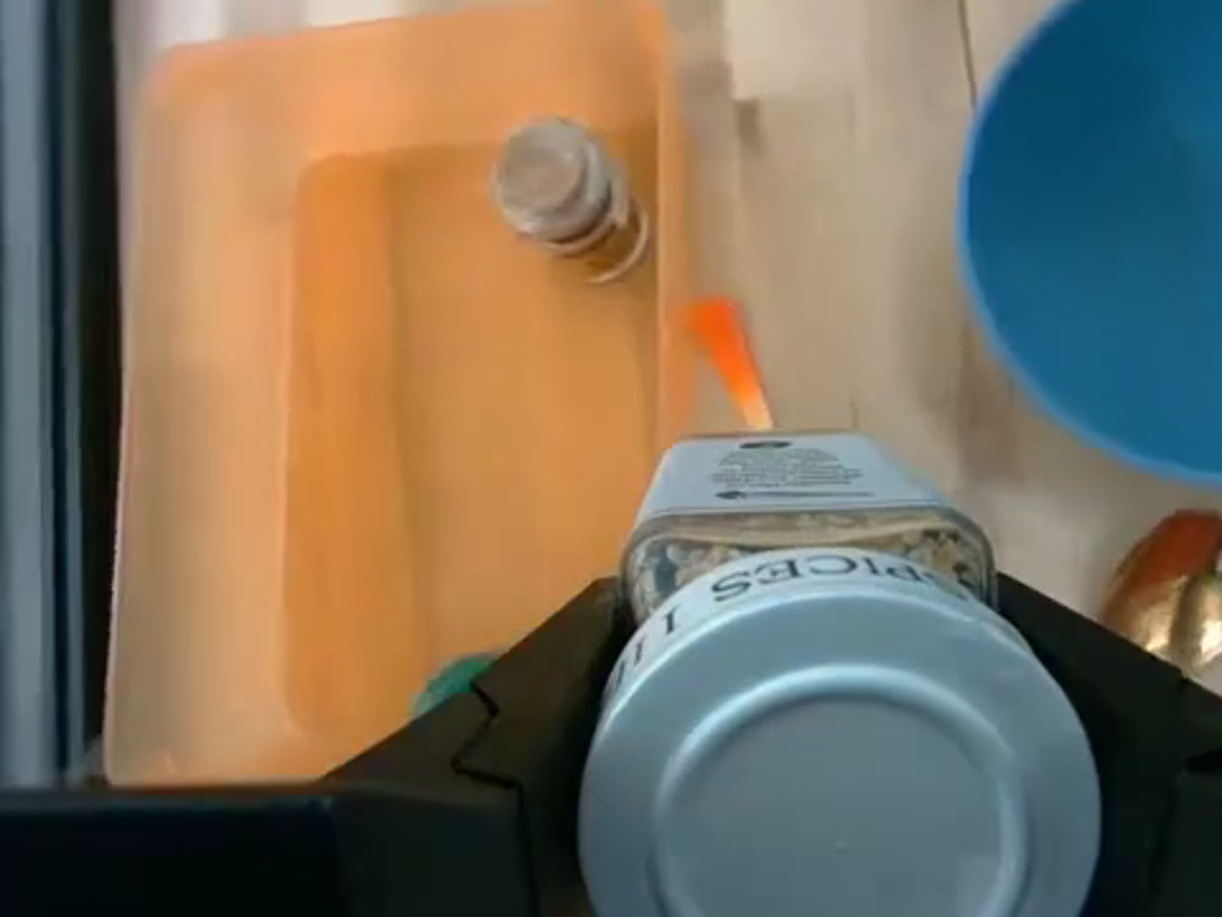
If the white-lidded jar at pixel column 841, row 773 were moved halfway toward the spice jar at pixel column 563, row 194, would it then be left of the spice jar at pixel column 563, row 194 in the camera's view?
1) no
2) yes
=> 1
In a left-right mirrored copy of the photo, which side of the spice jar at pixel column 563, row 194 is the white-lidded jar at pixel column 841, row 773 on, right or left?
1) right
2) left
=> 2
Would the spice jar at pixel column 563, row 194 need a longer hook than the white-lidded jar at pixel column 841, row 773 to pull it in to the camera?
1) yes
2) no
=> 1
